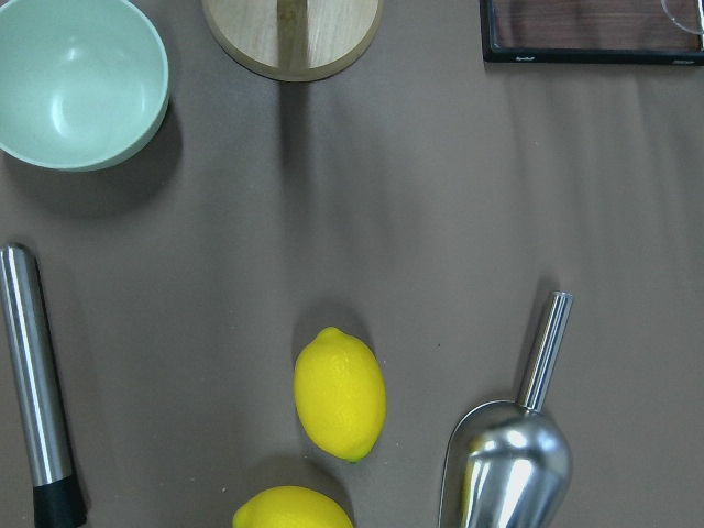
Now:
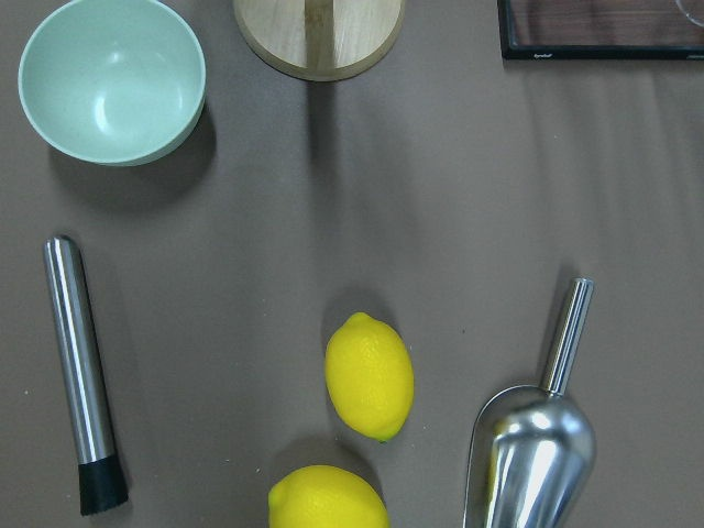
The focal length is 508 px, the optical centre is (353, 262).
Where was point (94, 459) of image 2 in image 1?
[49, 481]
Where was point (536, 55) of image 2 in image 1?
[518, 58]
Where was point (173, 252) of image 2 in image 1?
[135, 261]
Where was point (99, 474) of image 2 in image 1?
[55, 497]
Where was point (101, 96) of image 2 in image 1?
[59, 95]
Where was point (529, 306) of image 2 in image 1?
[507, 318]
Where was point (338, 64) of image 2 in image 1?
[312, 64]
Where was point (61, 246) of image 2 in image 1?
[15, 255]
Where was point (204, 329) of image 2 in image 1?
[168, 342]
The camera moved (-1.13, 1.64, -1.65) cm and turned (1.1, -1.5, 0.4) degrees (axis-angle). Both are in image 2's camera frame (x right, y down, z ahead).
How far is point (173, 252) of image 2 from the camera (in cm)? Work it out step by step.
Same point in image 1: (135, 261)
Lens distortion: small
With the camera's turn undone = (135, 261) rotated by (-1.1, 1.5, -0.4) degrees = (151, 272)
Parallax in x = 151 - 173 = -22 px
Pixels from centre = 151 - 353 = -202 px
Depth = (focal length * move right - pixels from centre * move ahead) / parallax = (508 * (-1.13) - (-202) * (-1.65)) / (-22) = (-574.04 - 333.3) / (-22) = -907.34 / (-22) = 41.2 cm
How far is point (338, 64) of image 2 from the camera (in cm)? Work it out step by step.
Same point in image 1: (312, 64)
Lens distortion: small
With the camera's turn undone = (312, 64) rotated by (-1.1, 1.5, -0.4) degrees = (324, 76)
Parallax in x = 324 - 338 = -14 px
Pixels from centre = 324 - 353 = -29 px
Depth = (focal length * move right - pixels from centre * move ahead) / parallax = (508 * (-1.13) - (-29) * (-1.65)) / (-14) = (-574.04 - 47.85) / (-14) = -621.89 / (-14) = 44.4 cm
